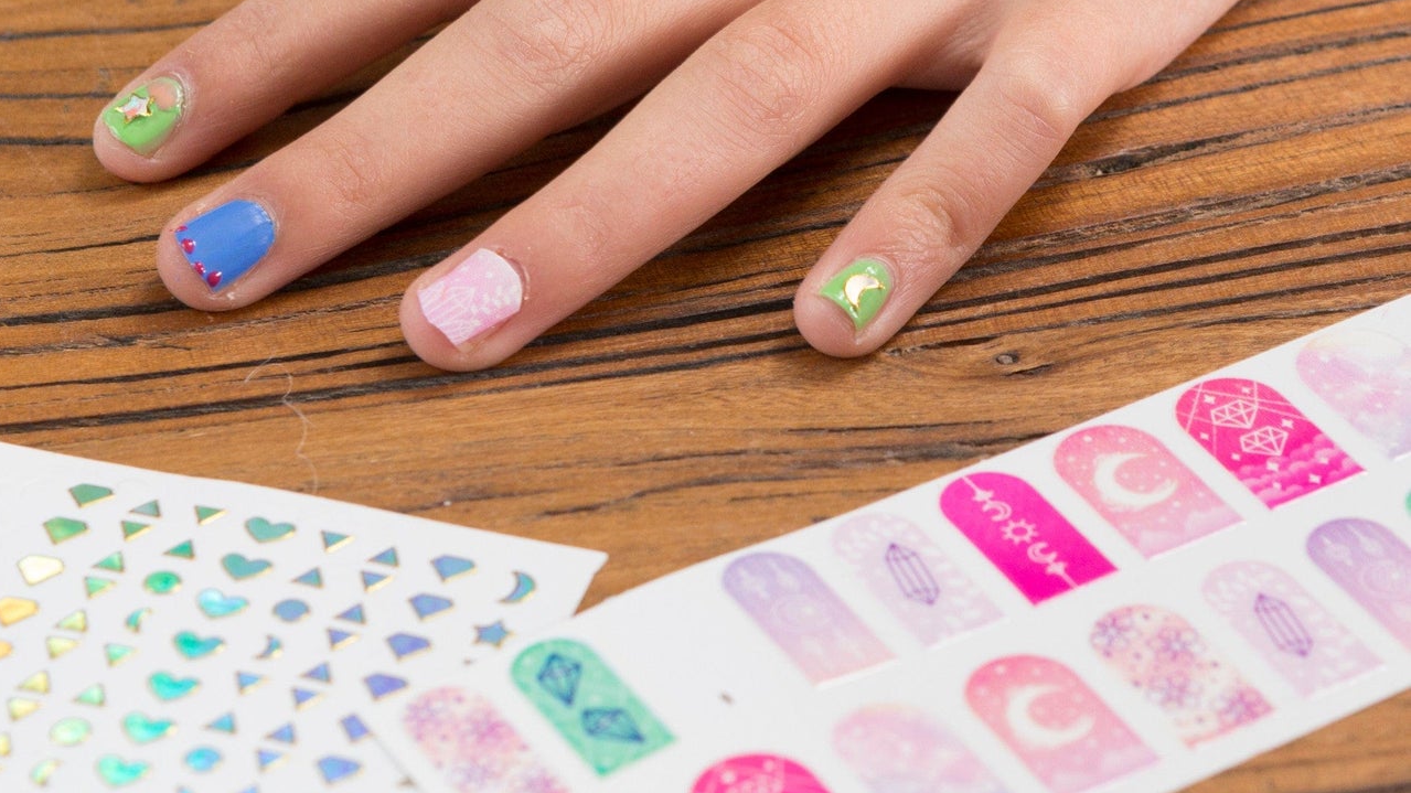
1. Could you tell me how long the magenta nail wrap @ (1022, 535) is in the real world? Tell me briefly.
Probably 14 mm.
